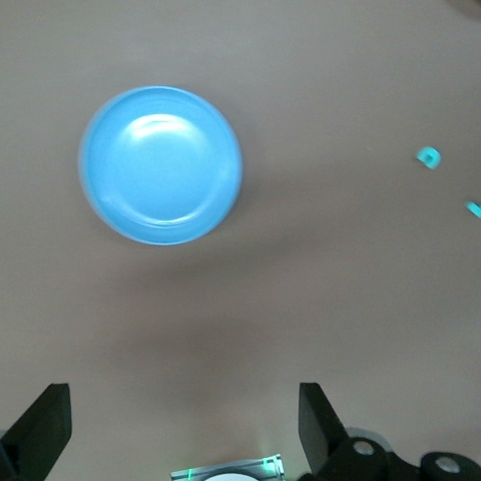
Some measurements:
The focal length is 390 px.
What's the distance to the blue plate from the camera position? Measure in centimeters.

Roughly 50.4 centimeters from the viewpoint.

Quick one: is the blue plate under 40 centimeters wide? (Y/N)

Y

